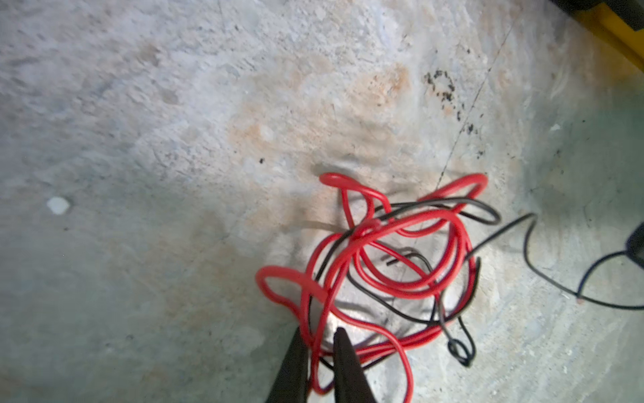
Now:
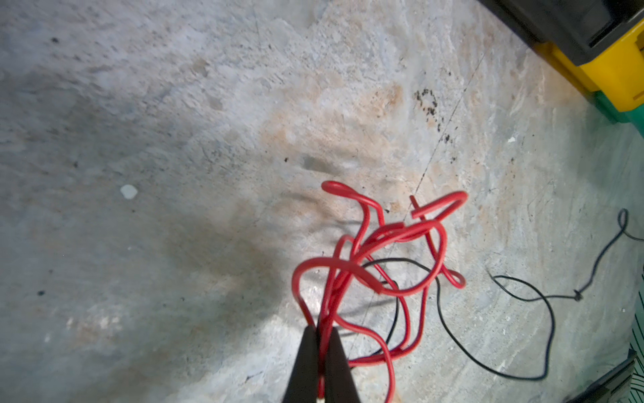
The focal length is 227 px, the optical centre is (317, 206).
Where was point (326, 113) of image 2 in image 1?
[311, 103]
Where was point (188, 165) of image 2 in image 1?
[135, 171]
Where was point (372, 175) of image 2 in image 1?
[375, 176]
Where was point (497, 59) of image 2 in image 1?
[529, 32]
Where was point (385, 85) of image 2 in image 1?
[386, 67]
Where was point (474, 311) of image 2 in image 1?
[522, 343]
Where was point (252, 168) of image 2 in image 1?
[218, 172]
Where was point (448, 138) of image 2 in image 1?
[471, 128]
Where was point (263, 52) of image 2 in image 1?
[228, 34]
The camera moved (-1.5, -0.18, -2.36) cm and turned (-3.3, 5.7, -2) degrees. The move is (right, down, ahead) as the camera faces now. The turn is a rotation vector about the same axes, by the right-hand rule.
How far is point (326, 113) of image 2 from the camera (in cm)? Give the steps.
Same point in image 1: (311, 103)
Lens distortion: small
Without the rotation = (311, 103) rotated by (3.3, -5.7, 2) degrees = (292, 85)
Parallax in x = 292 - 326 = -34 px
Pixels from centre = 292 - 317 = -25 px
Depth = (focal length * move right - pixels from centre * move ahead) / parallax = (227 * (-1.5) - (-25) * (-2.36)) / (-34) = (-340.5 - 59) / (-34) = -399.5 / (-34) = 11.8 cm
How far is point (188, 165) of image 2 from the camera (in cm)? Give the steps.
Same point in image 1: (135, 171)
Lens distortion: small
Without the rotation = (135, 171) rotated by (3.3, -5.7, 2) degrees = (94, 146)
Parallax in x = 94 - 188 = -94 px
Pixels from centre = 94 - 317 = -223 px
Depth = (focal length * move right - pixels from centre * move ahead) / parallax = (227 * (-1.5) - (-223) * (-2.36)) / (-94) = (-340.5 - 526.28) / (-94) = -866.78 / (-94) = 9.2 cm
